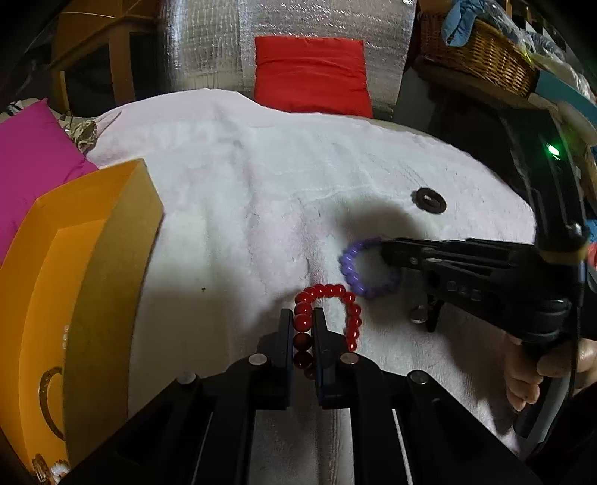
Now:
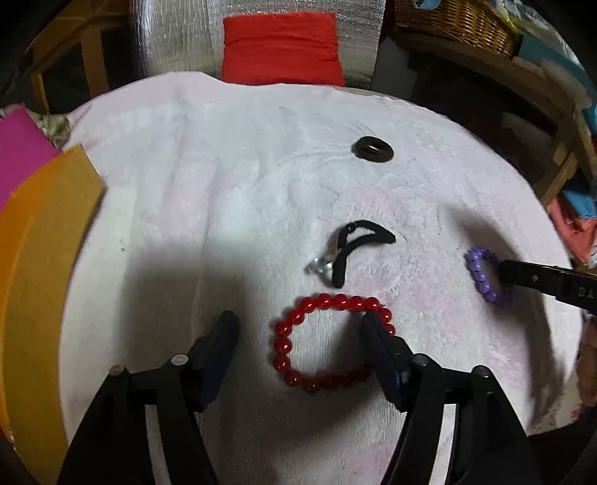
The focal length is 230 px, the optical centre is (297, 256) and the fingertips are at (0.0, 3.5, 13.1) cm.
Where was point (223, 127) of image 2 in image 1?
[285, 160]
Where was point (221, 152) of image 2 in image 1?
[296, 191]
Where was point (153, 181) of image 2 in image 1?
[227, 214]
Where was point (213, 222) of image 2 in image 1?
[319, 273]
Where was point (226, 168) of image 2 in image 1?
[309, 210]
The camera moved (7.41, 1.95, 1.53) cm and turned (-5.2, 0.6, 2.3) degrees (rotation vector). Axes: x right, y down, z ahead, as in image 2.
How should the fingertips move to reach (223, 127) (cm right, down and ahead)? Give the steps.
Match in image 1: (285, 160)
Lens distortion: too large to triangulate
Depth by eye ≈ 26.1 cm
Right of the camera ≈ -9.9 cm
Down from the camera ≈ -17.2 cm
Offset = (right, down, depth) - fingertips = (-9.9, -17.2, 26.1) - (0.0, 3.5, 13.1) = (-9.9, -20.7, 13.0) cm
Would the fingertips close on that exact spot? no
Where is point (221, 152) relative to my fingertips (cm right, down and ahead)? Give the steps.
Match in image 1: (296, 191)
Lens distortion: too large to triangulate
Depth by eye ≈ 21.4 cm
Right of the camera ≈ -8.0 cm
Down from the camera ≈ -10.9 cm
Offset = (right, down, depth) - fingertips = (-8.0, -10.9, 21.4) - (0.0, 3.5, 13.1) = (-8.0, -14.4, 8.3) cm
Would the fingertips close on that exact spot? no
